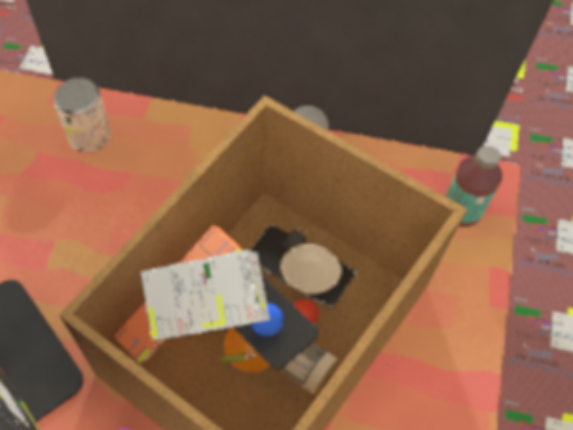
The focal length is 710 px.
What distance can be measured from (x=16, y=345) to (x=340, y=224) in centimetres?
50.8

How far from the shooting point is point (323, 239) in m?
1.104

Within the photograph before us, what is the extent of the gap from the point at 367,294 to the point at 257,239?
0.185m

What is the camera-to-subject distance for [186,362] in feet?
3.252

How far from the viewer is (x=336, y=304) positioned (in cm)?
104.3

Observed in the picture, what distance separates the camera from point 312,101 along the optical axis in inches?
64.27

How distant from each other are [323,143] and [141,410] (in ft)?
1.421

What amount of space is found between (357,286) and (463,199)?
19.7 cm

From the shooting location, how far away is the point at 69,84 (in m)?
1.108

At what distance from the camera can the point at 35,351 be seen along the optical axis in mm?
980

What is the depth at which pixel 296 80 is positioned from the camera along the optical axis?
5.198 ft

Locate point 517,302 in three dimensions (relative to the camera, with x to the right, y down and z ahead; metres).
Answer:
(0.632, 0.244, 2.050)

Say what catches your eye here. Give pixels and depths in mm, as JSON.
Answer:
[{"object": "bowl", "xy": [310, 268], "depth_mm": 1059}, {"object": "can", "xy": [82, 114], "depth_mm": 1087}, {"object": "box", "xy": [205, 294], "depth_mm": 800}]

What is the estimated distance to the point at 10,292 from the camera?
1.026 meters

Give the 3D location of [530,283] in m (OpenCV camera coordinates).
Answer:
(0.676, 0.194, 2.082)
